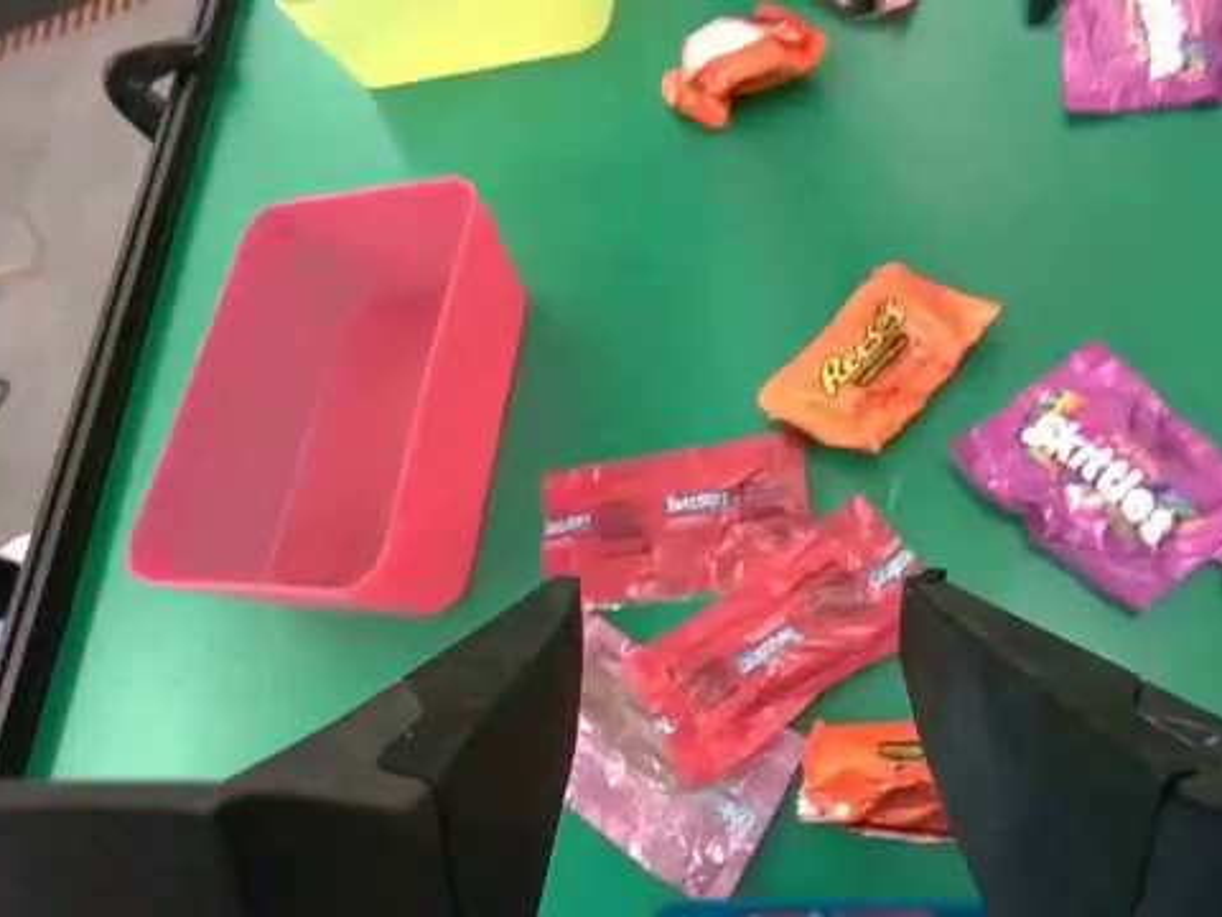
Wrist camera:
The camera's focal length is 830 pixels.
- Where would you grab the pink-red bucket at (x=334, y=411), its right or left side, to pull it in toward the middle of the image?
- Right.
- To centre the pink-red bucket at (x=334, y=411) in the frame, would a left or right pan of the camera help?
- Left.
